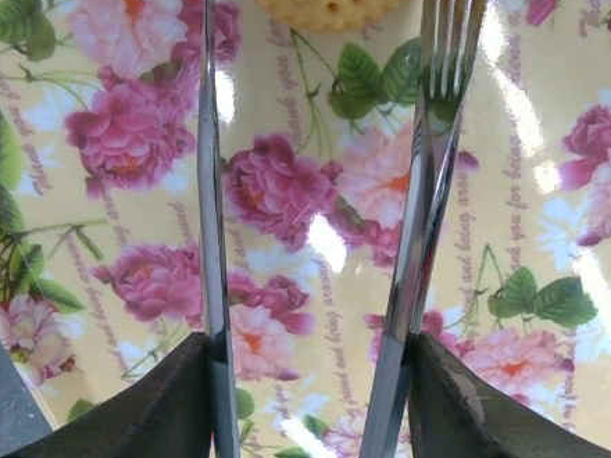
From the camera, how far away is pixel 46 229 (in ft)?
0.60

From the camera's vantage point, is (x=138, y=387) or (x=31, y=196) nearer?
(x=138, y=387)

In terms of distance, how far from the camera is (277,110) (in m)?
0.16

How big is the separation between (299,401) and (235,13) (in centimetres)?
13.0

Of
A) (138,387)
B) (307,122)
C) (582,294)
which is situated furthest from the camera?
(582,294)

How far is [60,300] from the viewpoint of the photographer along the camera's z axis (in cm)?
19.5

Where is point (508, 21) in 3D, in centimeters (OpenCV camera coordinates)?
(5.1, -5.1, 15.1)

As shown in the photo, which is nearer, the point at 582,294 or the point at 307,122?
the point at 307,122

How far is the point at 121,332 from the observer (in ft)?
0.66

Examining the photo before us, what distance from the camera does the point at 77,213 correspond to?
0.18 meters

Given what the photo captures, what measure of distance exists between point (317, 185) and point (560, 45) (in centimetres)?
7.2

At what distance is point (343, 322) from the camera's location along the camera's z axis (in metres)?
0.19

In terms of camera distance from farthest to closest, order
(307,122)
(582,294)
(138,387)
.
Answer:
1. (582,294)
2. (307,122)
3. (138,387)

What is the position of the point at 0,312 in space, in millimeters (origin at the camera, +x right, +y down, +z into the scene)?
(-93, 26, 184)

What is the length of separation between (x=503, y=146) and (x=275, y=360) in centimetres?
10.0

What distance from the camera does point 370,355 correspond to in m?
0.20

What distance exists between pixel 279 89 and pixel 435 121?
0.04 metres

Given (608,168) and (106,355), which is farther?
(106,355)

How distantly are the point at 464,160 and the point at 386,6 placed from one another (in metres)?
0.05

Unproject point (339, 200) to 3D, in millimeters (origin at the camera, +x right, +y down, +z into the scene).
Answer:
(10, -8, 174)

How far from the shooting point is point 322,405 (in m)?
0.21

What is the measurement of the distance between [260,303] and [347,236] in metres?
0.04

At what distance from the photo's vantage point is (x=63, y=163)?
17.3 centimetres
